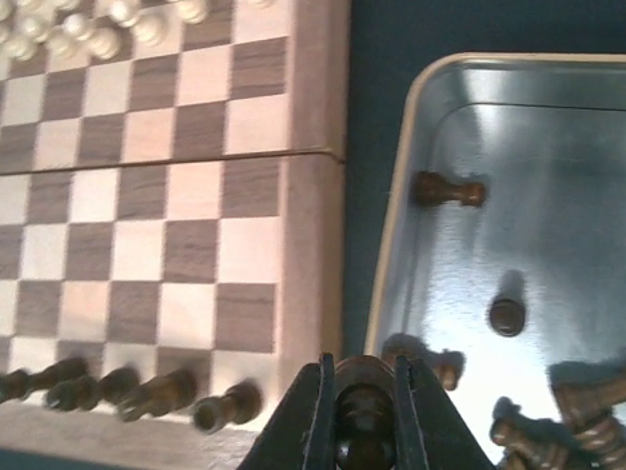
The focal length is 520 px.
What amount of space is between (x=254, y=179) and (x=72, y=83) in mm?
133

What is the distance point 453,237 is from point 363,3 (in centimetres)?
13.0

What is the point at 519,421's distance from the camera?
20.9cm

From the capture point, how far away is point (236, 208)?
0.804 feet

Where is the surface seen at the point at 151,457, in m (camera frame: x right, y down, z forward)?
(-0.073, 0.101, 0.247)

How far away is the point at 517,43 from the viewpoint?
22.9 centimetres

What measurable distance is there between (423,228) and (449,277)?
0.02m

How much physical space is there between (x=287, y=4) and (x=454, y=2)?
8.1 cm

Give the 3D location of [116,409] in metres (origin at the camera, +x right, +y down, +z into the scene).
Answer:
(-0.077, 0.068, 0.213)

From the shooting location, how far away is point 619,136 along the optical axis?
8.08 inches

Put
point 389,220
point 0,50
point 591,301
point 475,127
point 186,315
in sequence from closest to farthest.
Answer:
point 389,220
point 591,301
point 475,127
point 186,315
point 0,50

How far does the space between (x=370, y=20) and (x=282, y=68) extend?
2.14 inches

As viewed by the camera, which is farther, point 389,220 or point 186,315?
point 186,315

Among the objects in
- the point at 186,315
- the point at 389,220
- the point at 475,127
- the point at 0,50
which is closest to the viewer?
the point at 389,220

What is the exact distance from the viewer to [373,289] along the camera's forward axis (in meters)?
0.24

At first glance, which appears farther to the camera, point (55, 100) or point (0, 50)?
point (0, 50)

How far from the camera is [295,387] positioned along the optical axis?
0.08 m

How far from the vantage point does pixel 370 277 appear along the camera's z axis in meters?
0.24

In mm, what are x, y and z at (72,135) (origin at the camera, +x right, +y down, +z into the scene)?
(-130, -54, 290)

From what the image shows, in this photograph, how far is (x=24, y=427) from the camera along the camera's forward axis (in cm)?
27.7

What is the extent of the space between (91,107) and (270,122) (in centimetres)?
11.1

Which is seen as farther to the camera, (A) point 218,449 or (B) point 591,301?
(A) point 218,449

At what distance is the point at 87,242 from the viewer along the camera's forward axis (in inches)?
10.88
